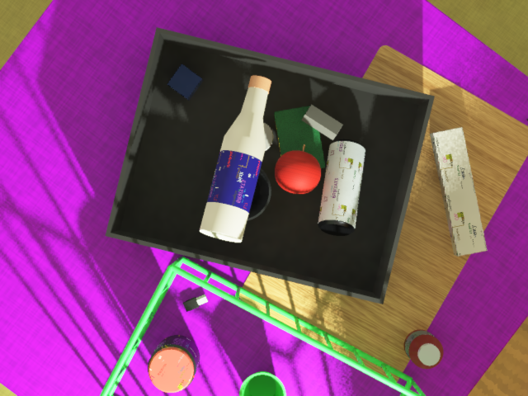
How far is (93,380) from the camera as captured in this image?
1.86 metres

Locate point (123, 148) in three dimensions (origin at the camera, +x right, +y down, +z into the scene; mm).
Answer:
(-210, -75, 1856)

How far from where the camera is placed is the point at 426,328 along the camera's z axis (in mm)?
1857

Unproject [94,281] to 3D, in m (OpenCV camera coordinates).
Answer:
(-0.254, 0.125, 1.857)

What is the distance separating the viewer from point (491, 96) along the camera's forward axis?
1.86 meters

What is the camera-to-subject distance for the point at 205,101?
1851mm

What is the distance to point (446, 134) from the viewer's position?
181.8cm

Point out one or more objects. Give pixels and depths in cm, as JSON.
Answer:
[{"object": "can", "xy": [341, 187], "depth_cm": 177.5}, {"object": "bottle", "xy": [238, 167], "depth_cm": 170.2}]

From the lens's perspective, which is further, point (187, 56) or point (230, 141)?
point (187, 56)

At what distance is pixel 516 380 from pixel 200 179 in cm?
90.8

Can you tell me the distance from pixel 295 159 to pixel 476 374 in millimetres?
432

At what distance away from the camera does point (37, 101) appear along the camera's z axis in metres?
1.85

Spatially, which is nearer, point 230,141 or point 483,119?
point 230,141

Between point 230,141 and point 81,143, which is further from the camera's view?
point 81,143

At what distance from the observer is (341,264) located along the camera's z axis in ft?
6.08

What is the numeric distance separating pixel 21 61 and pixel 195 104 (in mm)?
268

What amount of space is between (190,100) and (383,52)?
0.970 feet

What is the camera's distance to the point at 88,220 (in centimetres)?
185.7
